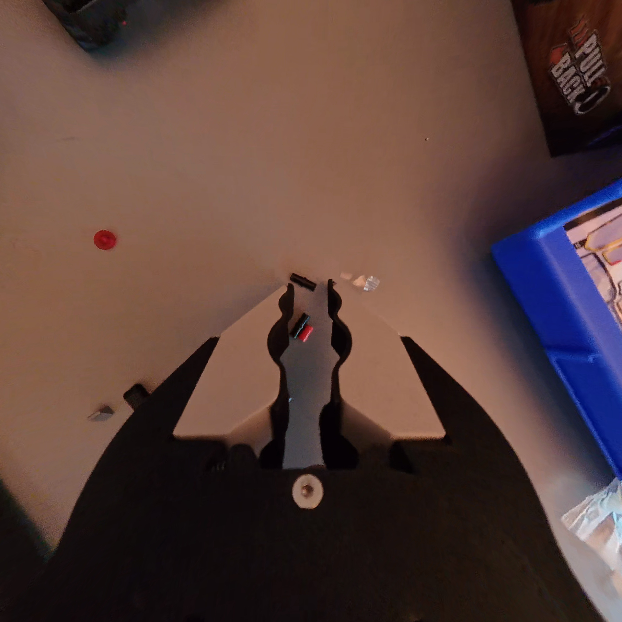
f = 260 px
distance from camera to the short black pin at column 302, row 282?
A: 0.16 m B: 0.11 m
A: 0.16 m
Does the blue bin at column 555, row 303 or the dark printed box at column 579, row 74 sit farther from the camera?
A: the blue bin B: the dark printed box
B: the dark printed box
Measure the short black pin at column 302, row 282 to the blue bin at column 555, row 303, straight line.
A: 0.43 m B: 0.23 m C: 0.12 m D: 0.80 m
C: 0.12 m
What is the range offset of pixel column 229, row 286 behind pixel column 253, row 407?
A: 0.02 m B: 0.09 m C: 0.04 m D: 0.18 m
B: 0.09 m
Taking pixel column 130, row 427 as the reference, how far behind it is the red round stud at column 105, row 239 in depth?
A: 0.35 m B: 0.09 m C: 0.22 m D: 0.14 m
B: 0.09 m
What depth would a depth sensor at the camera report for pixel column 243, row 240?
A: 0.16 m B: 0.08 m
A: 0.16 m
